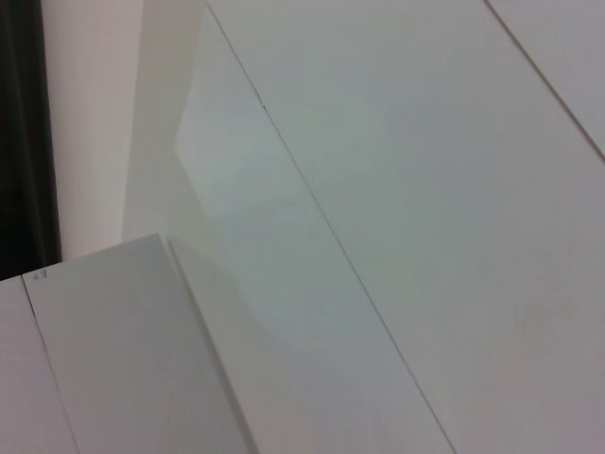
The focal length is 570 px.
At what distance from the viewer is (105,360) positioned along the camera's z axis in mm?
1356

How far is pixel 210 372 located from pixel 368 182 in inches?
34.78

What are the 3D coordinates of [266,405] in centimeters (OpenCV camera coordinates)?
(-8.6, 35.6, 115.8)

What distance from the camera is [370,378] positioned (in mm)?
770

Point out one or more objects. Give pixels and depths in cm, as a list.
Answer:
- dark strip [23, 131]: 236.7 cm

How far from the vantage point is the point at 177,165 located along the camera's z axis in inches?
47.29

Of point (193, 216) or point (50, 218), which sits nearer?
point (193, 216)

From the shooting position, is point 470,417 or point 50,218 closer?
point 470,417

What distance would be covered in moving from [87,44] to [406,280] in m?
1.278

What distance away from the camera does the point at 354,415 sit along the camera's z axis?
834mm

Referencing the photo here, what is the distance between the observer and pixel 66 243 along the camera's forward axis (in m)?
2.937

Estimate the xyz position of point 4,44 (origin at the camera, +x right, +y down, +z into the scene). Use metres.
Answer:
(-1.094, -0.660, 2.073)

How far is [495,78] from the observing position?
1.553ft

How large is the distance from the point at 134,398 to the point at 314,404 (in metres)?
0.573

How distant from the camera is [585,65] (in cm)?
40.8

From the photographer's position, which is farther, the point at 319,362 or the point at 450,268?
the point at 319,362

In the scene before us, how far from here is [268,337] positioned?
1.038 meters

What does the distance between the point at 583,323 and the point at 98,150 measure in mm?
1602
